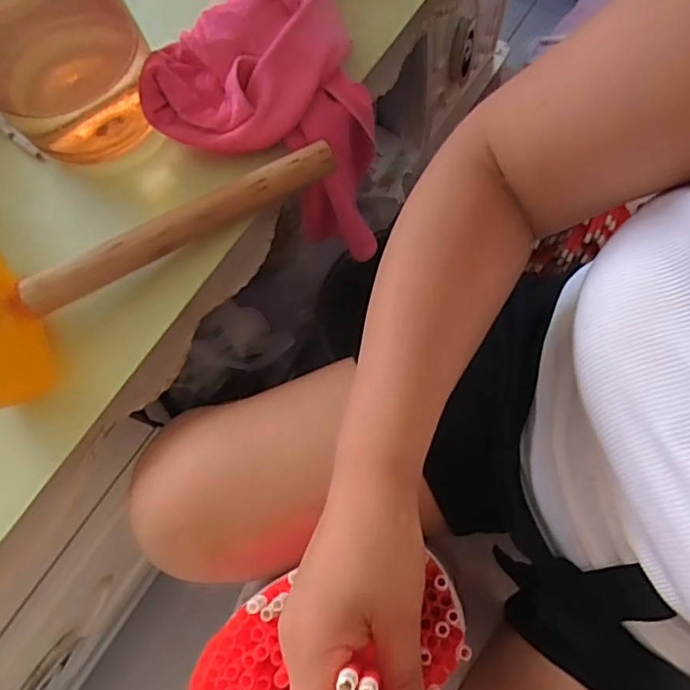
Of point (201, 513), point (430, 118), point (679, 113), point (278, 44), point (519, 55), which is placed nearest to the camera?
point (679, 113)

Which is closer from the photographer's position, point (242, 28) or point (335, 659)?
point (335, 659)

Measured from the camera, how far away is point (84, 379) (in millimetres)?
436

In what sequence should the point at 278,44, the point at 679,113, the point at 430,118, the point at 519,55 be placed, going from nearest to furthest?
the point at 679,113 < the point at 278,44 < the point at 430,118 < the point at 519,55

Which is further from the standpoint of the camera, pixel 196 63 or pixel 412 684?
pixel 196 63

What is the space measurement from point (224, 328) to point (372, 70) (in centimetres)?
32.0

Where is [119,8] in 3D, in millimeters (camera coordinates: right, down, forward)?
(-173, -261, 448)

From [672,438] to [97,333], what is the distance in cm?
38.2

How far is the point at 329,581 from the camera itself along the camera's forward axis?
0.863 feet

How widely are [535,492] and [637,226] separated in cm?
20.2

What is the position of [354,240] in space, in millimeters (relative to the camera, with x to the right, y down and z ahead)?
(12, -103, 564)

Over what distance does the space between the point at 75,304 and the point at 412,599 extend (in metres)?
0.316

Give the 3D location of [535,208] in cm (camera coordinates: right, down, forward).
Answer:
(11.1, -7.8, 32.2)

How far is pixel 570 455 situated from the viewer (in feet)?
1.262

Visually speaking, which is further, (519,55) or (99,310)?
(519,55)

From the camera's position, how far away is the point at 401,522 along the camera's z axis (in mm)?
281

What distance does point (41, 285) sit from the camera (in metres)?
0.421

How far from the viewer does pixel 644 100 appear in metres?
0.254

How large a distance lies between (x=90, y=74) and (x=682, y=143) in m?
0.455

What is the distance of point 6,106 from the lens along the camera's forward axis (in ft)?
1.444

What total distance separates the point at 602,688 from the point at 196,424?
33.1cm

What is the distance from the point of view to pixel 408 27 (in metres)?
0.524

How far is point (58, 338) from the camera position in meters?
0.430
